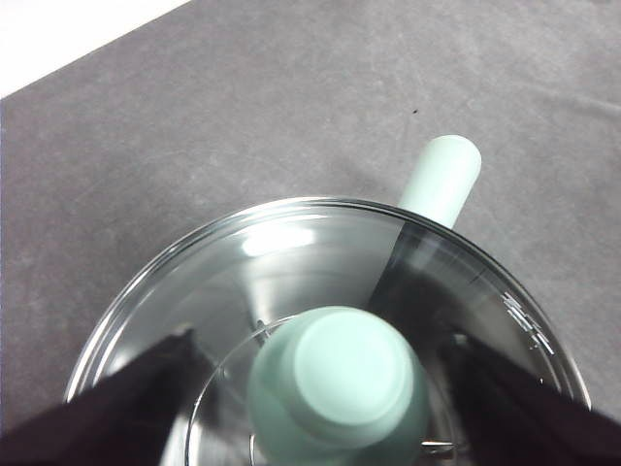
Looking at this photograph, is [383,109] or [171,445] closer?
[171,445]

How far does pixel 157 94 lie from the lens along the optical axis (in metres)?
0.404

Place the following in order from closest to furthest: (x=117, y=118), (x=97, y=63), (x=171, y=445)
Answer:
(x=171, y=445)
(x=117, y=118)
(x=97, y=63)

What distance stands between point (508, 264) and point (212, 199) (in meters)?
0.232

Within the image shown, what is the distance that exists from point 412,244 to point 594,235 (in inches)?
9.79

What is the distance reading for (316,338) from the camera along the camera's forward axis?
107mm

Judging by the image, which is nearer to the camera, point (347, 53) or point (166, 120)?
point (166, 120)

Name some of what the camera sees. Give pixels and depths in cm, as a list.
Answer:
- lid [292, 282]: 17.5 cm

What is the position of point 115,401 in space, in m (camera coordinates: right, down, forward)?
(-0.042, 0.035, 0.092)

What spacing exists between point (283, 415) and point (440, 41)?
46.3 cm

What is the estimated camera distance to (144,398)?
0.101 metres

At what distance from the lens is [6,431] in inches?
9.90

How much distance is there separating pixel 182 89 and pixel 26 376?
0.873 ft

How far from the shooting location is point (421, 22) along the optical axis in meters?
0.486

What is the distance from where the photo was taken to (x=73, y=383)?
0.132 m

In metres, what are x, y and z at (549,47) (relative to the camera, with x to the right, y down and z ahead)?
(0.249, -0.200, 0.476)

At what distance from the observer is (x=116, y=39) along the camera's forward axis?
17.46 inches

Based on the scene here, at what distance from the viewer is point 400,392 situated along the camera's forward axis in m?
0.101
